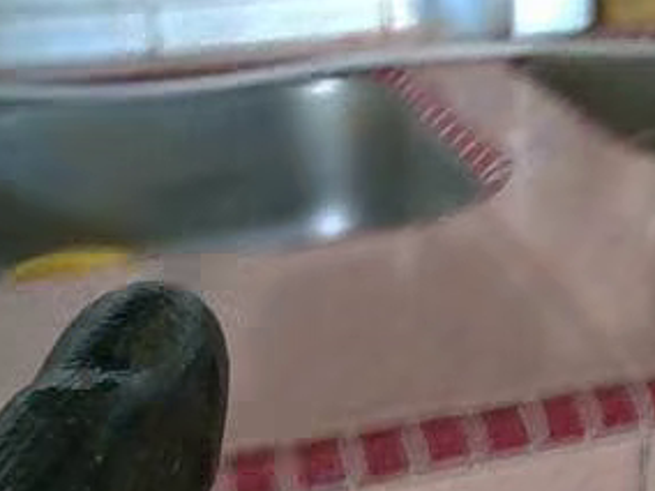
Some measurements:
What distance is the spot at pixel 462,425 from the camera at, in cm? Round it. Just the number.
28
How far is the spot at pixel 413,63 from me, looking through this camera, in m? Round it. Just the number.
0.70
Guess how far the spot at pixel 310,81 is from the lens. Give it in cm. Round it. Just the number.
71
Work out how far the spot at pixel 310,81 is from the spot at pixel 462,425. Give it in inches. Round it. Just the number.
18
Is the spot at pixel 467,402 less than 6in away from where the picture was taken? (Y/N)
N
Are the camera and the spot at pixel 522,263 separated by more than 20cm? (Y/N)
Y
